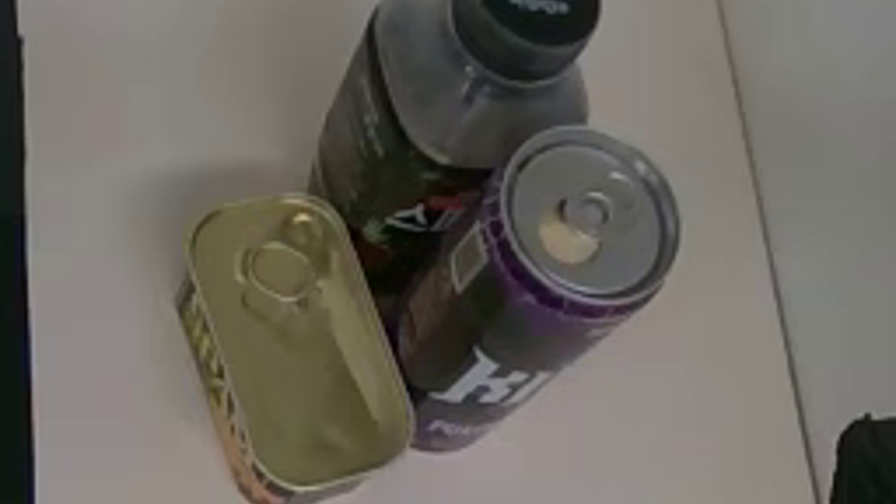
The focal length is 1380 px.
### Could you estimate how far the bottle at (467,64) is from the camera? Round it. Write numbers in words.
Forty centimetres.

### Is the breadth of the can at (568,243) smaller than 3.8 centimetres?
Nope.

